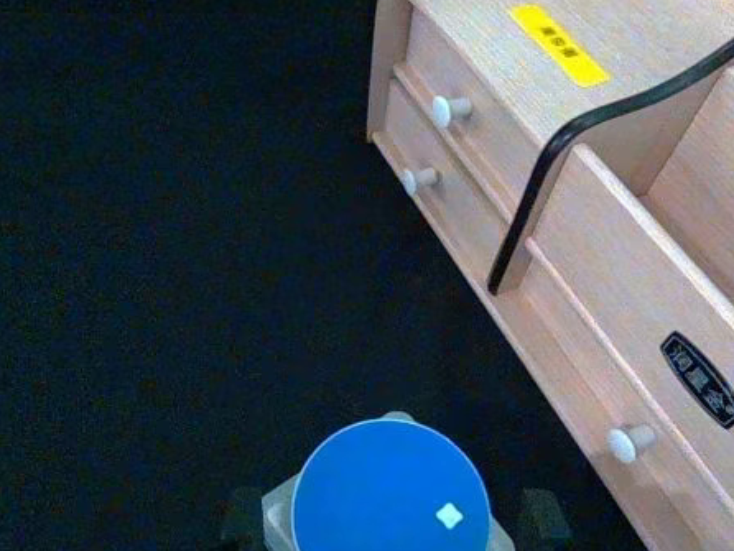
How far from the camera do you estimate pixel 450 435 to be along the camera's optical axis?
24.2 centimetres

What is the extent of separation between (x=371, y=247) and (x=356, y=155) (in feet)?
0.189

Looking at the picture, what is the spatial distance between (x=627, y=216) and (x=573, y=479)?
0.336ft

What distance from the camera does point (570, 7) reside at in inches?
10.44

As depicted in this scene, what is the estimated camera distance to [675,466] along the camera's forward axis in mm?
214

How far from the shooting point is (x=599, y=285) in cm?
21.5

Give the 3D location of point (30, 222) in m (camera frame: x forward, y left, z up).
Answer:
(0.283, 0.148, 0.023)

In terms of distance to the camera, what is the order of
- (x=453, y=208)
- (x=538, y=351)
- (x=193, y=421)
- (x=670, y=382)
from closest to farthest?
(x=670, y=382) < (x=193, y=421) < (x=538, y=351) < (x=453, y=208)

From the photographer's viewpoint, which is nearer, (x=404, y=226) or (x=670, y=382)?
(x=670, y=382)

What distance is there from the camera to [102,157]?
12.17 inches

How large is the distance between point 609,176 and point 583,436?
9.9 centimetres

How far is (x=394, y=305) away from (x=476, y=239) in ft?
0.146

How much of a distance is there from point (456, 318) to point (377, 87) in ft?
0.372

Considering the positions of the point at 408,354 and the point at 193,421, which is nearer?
the point at 193,421

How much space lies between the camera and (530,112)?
226mm

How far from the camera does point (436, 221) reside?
0.298 metres

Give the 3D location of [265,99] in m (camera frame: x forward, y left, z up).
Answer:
(0.343, 0.053, 0.092)

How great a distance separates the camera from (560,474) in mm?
237

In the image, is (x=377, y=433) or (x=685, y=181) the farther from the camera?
(x=685, y=181)

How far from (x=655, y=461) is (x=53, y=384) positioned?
0.727 feet

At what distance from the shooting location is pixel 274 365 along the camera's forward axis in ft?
0.831

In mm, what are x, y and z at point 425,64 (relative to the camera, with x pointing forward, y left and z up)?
(276, -25, 88)

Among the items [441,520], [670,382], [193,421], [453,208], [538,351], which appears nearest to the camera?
[441,520]
